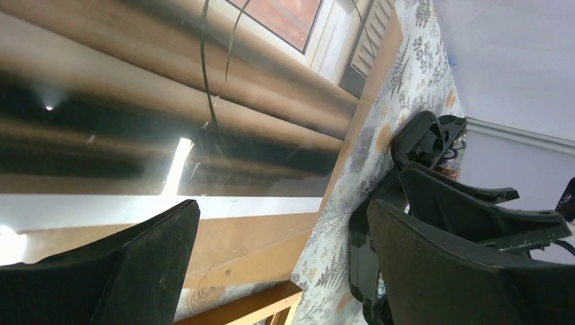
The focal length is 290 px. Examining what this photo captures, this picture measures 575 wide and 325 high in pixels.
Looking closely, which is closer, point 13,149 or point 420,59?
point 13,149

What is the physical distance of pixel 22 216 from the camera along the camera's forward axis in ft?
0.39

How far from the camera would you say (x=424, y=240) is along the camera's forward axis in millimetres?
89

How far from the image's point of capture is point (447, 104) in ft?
1.96

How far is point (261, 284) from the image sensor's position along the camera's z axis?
28.8 centimetres

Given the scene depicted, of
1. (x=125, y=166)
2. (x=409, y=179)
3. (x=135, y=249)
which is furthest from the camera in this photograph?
(x=409, y=179)

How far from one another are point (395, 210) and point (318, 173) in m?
0.17

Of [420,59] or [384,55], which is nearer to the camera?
[384,55]

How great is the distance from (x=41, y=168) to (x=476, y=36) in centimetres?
51.2

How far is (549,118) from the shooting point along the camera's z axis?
60.2 centimetres

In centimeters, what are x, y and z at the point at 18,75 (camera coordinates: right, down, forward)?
(-9.8, -3.3, 10.4)

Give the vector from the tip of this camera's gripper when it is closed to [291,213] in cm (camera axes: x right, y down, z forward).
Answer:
(0.5, 2.7, 12.7)

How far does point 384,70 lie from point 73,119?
0.960 ft

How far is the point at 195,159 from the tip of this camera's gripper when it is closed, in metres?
0.06

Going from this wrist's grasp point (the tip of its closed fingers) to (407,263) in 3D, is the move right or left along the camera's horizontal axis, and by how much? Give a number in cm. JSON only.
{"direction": "right", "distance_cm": 4.4}

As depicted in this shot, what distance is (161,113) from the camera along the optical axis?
0.15 meters

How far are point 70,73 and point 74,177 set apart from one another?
0.04 m

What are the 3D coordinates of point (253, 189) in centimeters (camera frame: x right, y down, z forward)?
(-2.7, 1.8, 22.4)

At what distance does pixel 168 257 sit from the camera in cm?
10.9

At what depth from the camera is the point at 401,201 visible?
40.2 cm

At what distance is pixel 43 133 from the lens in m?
0.12

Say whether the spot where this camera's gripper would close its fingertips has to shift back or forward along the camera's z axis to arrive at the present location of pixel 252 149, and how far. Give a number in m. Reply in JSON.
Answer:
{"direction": "forward", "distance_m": 0.059}

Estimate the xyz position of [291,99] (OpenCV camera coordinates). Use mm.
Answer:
(2, -50, 220)

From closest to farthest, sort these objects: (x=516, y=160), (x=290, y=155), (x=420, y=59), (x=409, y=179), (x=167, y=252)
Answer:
(x=167, y=252), (x=290, y=155), (x=409, y=179), (x=420, y=59), (x=516, y=160)

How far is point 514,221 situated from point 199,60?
0.856ft

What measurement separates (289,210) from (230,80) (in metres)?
0.14
